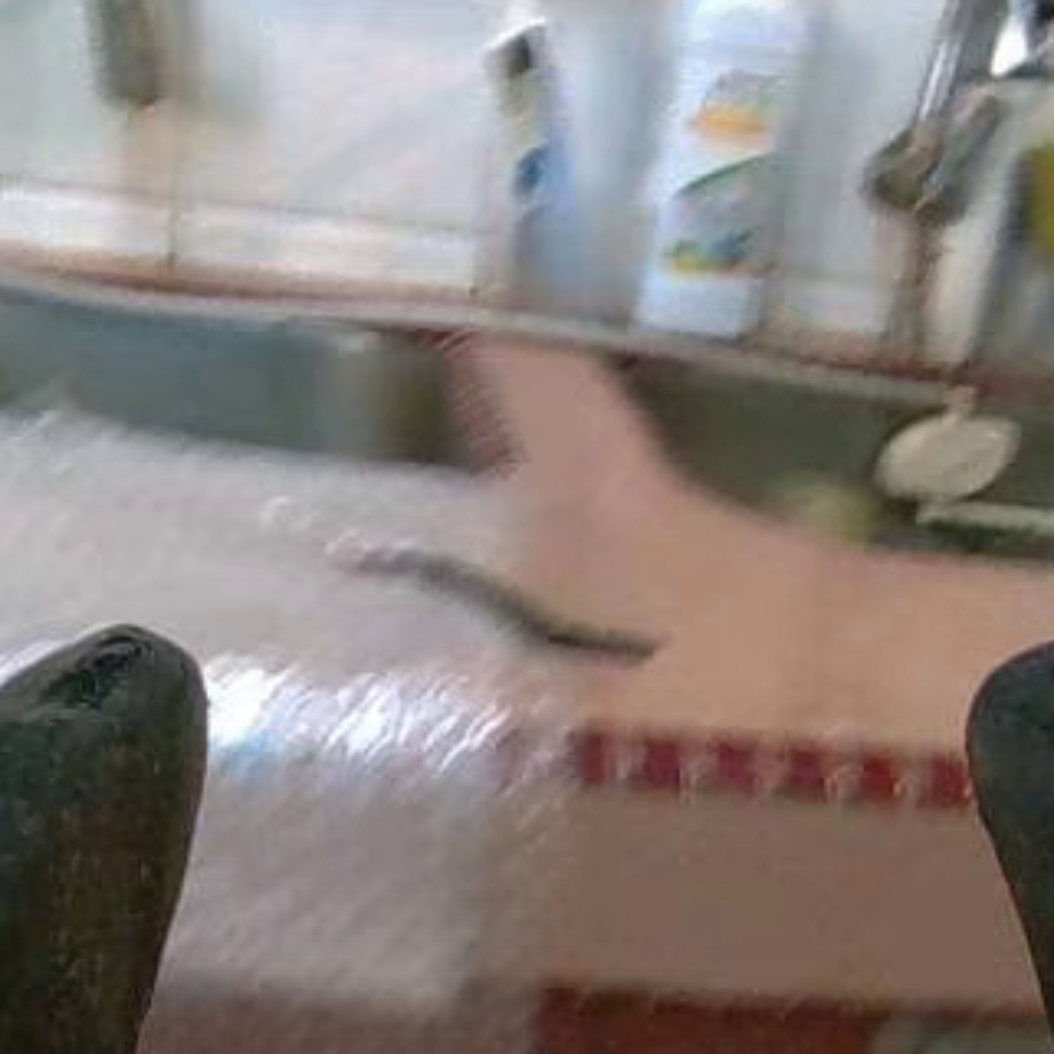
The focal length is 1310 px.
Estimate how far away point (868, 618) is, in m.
0.438
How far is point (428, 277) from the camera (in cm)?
85.7
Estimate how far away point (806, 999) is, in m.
0.375
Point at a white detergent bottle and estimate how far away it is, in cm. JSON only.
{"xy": [737, 21], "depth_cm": 73.3}
